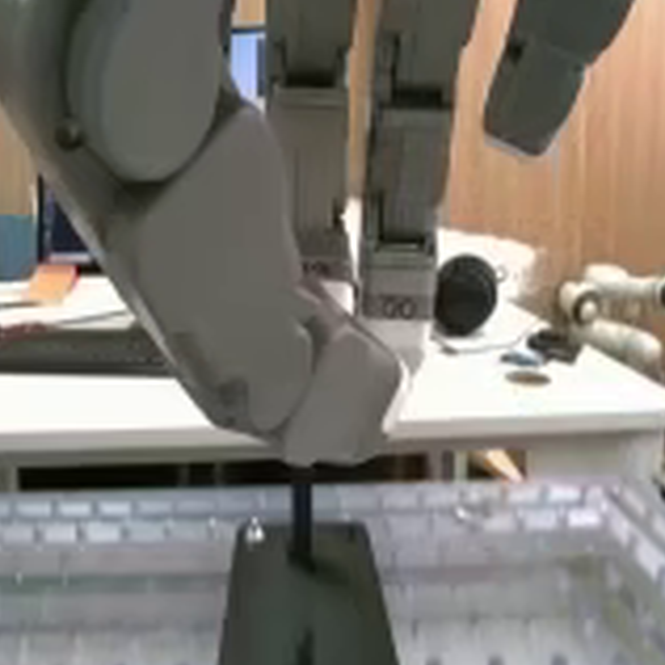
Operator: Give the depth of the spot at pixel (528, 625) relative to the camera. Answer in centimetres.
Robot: 26
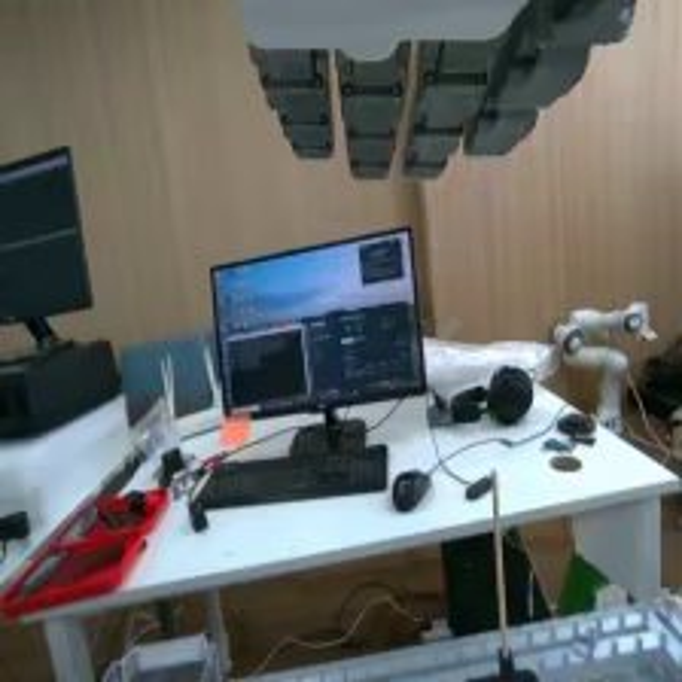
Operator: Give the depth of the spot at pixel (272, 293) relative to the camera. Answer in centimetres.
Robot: 110
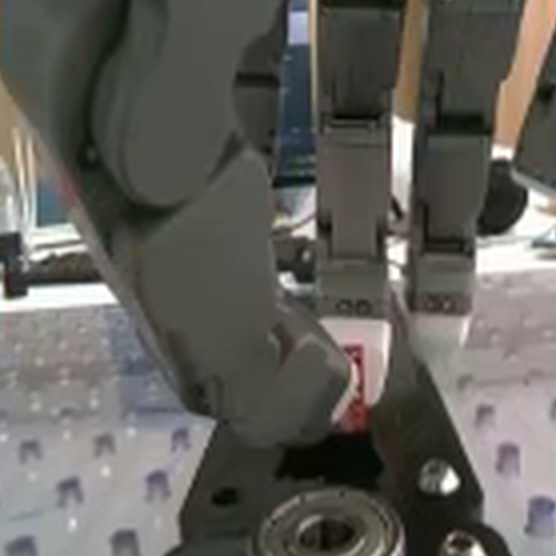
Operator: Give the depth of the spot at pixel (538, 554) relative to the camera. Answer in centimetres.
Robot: 11
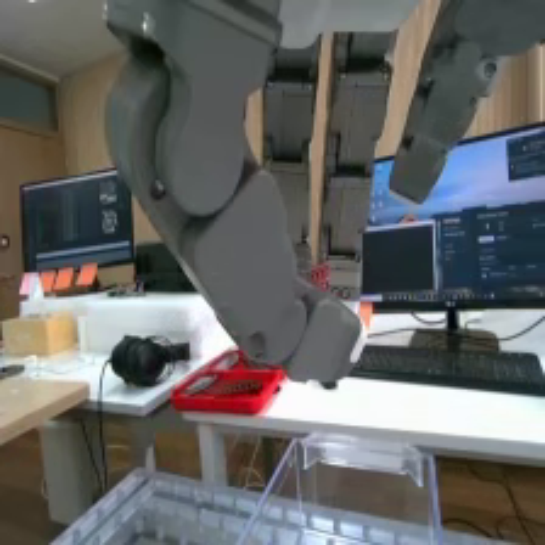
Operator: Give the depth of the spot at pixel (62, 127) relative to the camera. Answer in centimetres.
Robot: 407
